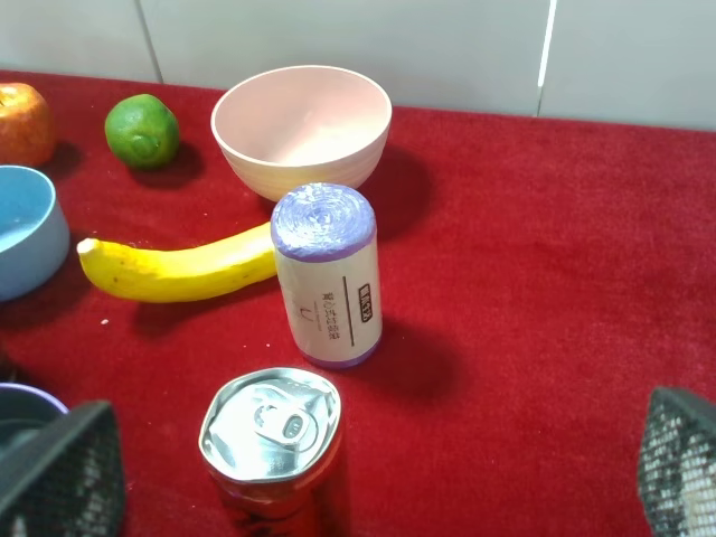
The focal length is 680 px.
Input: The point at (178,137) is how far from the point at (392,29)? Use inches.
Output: 9.0 in
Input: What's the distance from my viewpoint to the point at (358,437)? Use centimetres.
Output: 43.5 cm or so.
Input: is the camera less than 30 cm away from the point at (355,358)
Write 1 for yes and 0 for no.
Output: 0
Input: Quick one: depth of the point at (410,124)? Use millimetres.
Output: Estimated at 670 mm.
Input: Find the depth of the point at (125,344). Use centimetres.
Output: 49.4 cm or so.
